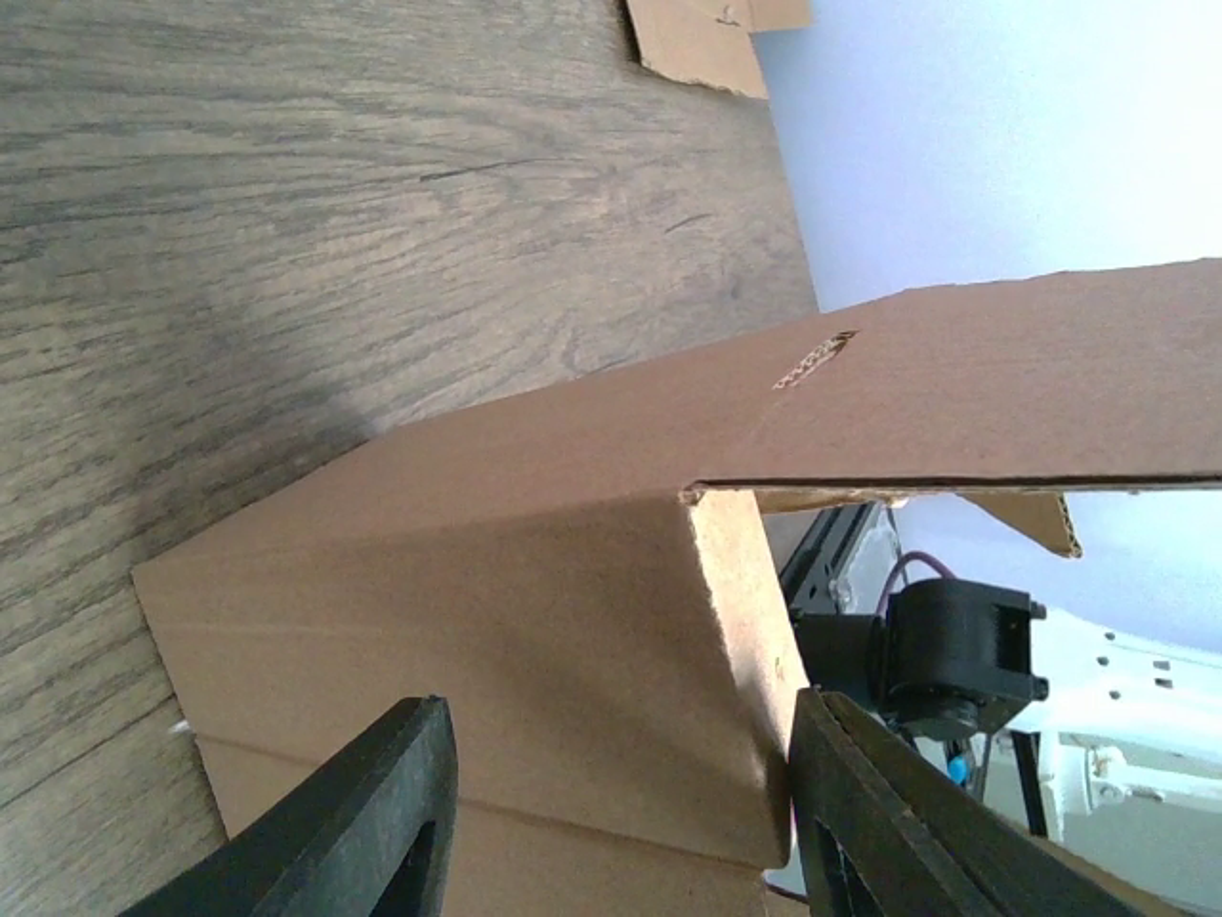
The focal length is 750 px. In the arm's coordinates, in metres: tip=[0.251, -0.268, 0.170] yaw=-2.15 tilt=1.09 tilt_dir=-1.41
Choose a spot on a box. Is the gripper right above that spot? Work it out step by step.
Box: at (545, 558)
Going straight down, the gripper lands at: (623, 737)
Offset right in the image ≈ -0.005 m
Offset up in the image ≈ 0.023 m
Image right, in the arm's axes = (cos(yaw), sin(yaw)) = (cos(-2.15), sin(-2.15)) = (-0.547, -0.837)
Image up, in the arm's axes = (-sin(yaw), cos(yaw)) = (0.837, -0.547)
Move = offset right × image right + offset up × image up = -0.005 × (-0.547, -0.837) + 0.023 × (0.837, -0.547) = (0.022, -0.008) m
Goal = tip + move = (0.251, -0.268) + (0.022, -0.008) = (0.273, -0.276) m
Distance to move = √(0.022² + (-0.008)²) = 0.023 m
Lined up (within 0.02 m)? 0.023 ≥ 0.02, so no
